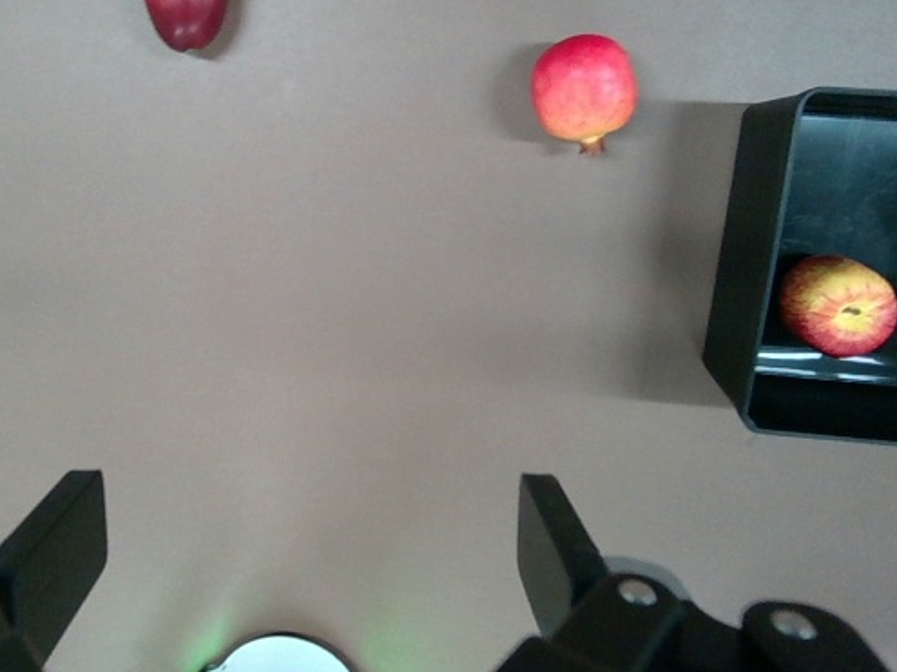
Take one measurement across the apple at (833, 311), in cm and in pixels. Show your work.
Actual size ≈ 7.0 cm
Edge pixels: (815, 349), (858, 263)
Apparent size = √((858 − 815)² + (349 − 263)²) = 96 px
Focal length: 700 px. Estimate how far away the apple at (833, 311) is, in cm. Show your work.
Distance = focal length × actual size ÷ apparent size = 700 × 7.0 ÷ 96 = 51.0 cm
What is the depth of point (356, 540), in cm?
65.4
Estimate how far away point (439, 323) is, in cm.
60.8
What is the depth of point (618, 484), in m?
0.62
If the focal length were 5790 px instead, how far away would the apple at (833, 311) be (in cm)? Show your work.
Distance = focal length × actual size ÷ apparent size = 5790 × 7.0 ÷ 96 = 422.2 cm
